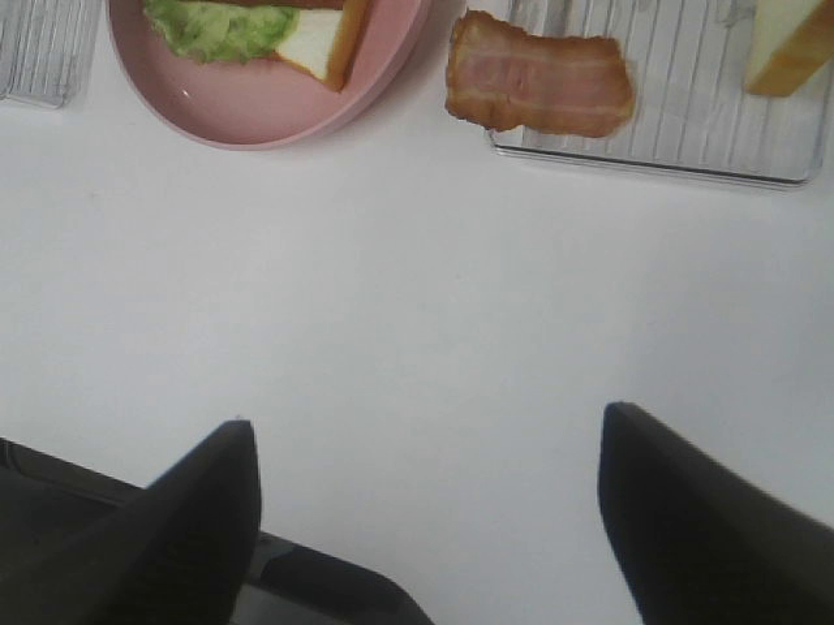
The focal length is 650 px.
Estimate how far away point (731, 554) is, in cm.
7.5
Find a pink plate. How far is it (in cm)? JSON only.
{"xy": [258, 104], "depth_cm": 37.1}
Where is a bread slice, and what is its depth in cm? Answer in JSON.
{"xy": [795, 29], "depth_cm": 23.2}
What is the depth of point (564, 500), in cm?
31.8
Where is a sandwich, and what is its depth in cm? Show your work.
Pixel: (310, 35)
Edges: (167, 45), (357, 45)
Apparent size = 357 − 167 = 190 px
Real size ≈ 10.8 cm
Distance = focal length × real size ÷ apparent size = 650 × 10.8 ÷ 190 = 36.9 cm
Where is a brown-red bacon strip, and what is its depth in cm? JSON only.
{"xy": [511, 78], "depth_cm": 27.8}
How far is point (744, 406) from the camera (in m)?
0.293
